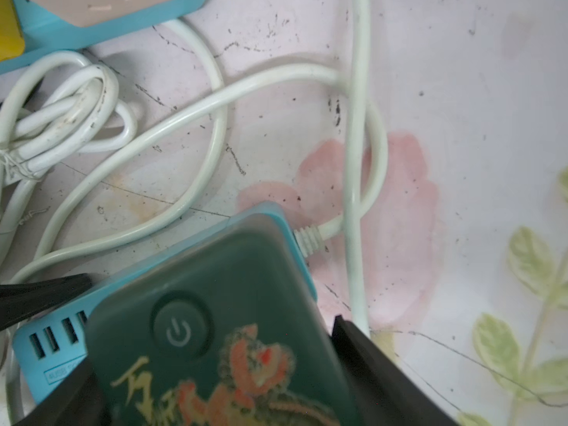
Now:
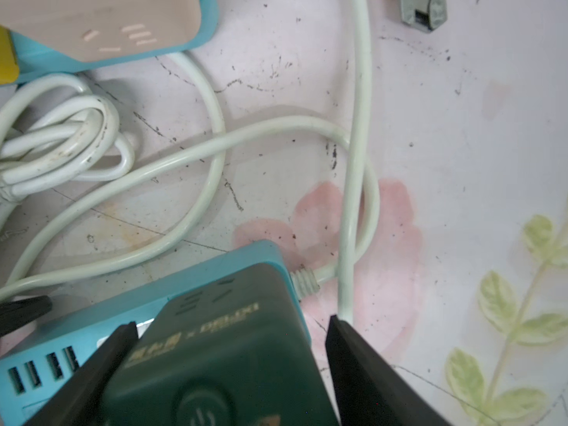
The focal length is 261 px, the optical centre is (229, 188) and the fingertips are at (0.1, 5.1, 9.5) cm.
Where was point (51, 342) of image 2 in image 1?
[65, 307]
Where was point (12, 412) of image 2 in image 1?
[36, 376]
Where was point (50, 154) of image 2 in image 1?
[57, 123]
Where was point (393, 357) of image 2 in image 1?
[412, 323]
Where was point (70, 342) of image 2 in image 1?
[82, 307]
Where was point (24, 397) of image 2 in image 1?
[45, 361]
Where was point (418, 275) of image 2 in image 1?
[436, 234]
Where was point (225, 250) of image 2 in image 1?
[229, 215]
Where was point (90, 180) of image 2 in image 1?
[97, 151]
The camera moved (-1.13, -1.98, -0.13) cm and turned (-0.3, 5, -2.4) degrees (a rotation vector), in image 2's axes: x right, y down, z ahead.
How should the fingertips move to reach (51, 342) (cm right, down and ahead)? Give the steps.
Match in image 1: (65, 307)
Lens distortion: small
Without the rotation = (65, 307) rotated by (0.3, -5, 2.4) degrees = (26, 305)
Shift in y = 305 - 342 = -37 px
Pixels from centre = 305 - 188 = 117 px
Depth = (focal length * move down - pixels from centre * move ahead) / shift = (261 * (-1.98) - 117 * (-0.13)) / (-37) = (-516.78 - (-15.21)) / (-37) = -501.57 / (-37) = 13.6 cm
Right of the camera ≈ -9.3 cm
Down from the camera ≈ 7.5 cm
Offset = (right, down, depth) - fingertips = (-9.3, 7.5, 13.6) - (0.1, 5.1, 9.5) = (-9.4, 2.4, 4.1) cm
Is that point where the fingertips would close? no
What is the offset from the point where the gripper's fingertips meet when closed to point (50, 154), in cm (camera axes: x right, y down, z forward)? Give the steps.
Match in image 1: (57, 123)
Lens distortion: small
Without the rotation = (57, 123) rotated by (0.3, -5, 2.4) degrees = (25, 109)
Shift in y = 109 - 154 = -45 px
Pixels from centre = 109 - 188 = -79 px
Depth = (focal length * move down - pixels from centre * move ahead) / shift = (261 * (-1.98) - (-79) * (-0.13)) / (-45) = (-516.78 - 10.27) / (-45) = -527.05 / (-45) = 11.7 cm
Right of the camera = (x - centre x) * depth / focal length = (50 - 229) * 11.7 / 261 = -8.0 cm
Down from the camera = (y - centre y) * depth / focal length = (154 - 188) * 11.7 / 261 = -1.5 cm
Offset = (right, down, depth) - fingertips = (-8.0, -1.5, 11.7) - (0.1, 5.1, 9.5) = (-8.1, -6.6, 2.2) cm
Is that point where the fingertips would close? no
